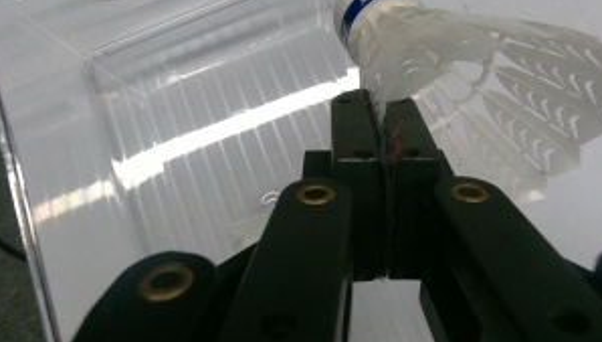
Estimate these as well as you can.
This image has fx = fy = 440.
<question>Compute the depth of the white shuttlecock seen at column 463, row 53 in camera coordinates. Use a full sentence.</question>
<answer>The camera sees the white shuttlecock seen at column 463, row 53 at a depth of 9.7 centimeters.</answer>
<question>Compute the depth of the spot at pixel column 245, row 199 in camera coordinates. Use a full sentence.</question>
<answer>The camera sees the spot at pixel column 245, row 199 at a depth of 24.1 centimeters.</answer>
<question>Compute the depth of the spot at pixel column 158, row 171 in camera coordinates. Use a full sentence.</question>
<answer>The camera sees the spot at pixel column 158, row 171 at a depth of 25.1 centimeters.</answer>
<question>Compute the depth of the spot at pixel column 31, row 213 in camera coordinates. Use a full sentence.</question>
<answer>The camera sees the spot at pixel column 31, row 213 at a depth of 25.9 centimeters.</answer>
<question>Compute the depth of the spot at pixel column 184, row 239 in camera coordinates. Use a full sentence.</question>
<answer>The camera sees the spot at pixel column 184, row 239 at a depth of 24.2 centimeters.</answer>
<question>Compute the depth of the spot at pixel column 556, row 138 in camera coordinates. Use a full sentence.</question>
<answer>The camera sees the spot at pixel column 556, row 138 at a depth of 11.6 centimeters.</answer>
